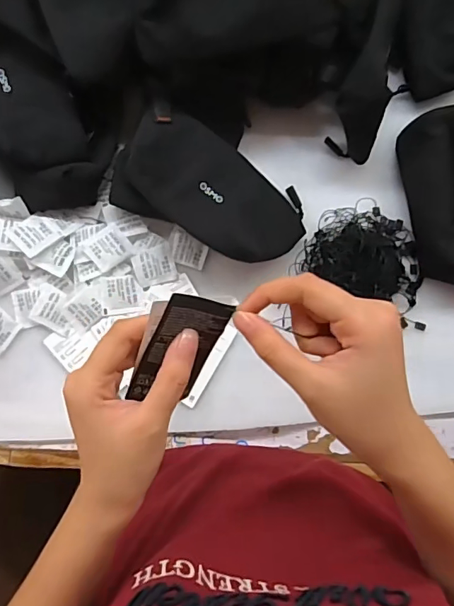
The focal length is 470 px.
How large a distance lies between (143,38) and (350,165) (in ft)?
0.786

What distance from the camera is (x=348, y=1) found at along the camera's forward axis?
1.375 ft

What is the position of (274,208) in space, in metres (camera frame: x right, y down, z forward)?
(0.045, -0.092, 0.455)

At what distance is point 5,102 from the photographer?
44.0cm

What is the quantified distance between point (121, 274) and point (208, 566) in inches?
11.22

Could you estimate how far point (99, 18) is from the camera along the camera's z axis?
1.383 feet

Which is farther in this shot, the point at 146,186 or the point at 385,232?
the point at 385,232

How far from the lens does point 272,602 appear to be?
0.249m

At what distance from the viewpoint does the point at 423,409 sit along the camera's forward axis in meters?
0.478

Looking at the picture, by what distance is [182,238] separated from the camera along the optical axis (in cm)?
47.9

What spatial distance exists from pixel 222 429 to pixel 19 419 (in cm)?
20.6

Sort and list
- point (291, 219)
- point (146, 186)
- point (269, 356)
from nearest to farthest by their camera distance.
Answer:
1. point (269, 356)
2. point (146, 186)
3. point (291, 219)

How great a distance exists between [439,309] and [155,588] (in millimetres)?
370

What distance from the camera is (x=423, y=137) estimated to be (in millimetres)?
467

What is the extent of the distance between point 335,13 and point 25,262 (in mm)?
374

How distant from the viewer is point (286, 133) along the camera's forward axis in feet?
1.634

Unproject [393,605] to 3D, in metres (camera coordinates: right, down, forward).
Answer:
(0.086, 0.156, 0.242)

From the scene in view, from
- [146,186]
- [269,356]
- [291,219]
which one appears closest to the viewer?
[269,356]

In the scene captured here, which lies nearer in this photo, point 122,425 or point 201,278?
point 122,425

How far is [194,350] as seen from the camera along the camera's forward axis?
277 mm

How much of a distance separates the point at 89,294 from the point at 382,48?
1.151 feet

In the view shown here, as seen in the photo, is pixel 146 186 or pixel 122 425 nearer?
pixel 122 425

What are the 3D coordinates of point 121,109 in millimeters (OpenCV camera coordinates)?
(-108, -197, 473)
